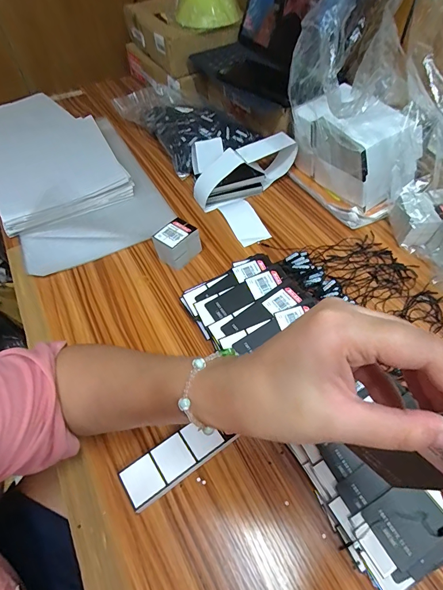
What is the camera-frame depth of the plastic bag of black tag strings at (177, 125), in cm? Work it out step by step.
Opposite edges: (113, 100), (260, 137)
True span across the line of sight ≈ 29.5 cm
Span in pixels = √((260 - 113)² + (137 - 100)²) = 152 px
Focal length ≈ 350 px
Depth = focal length × true span / span in pixels = 350 × 29.5 / 152 = 67.9 cm
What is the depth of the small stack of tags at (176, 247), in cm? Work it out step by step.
Opposite edges: (160, 259), (197, 228)
True span across the line of sight ≈ 6.7 cm
Span in pixels = √((197 - 160)² + (259 - 228)²) = 48 px
Depth = focal length × true span / span in pixels = 350 × 6.7 / 48 = 48.9 cm
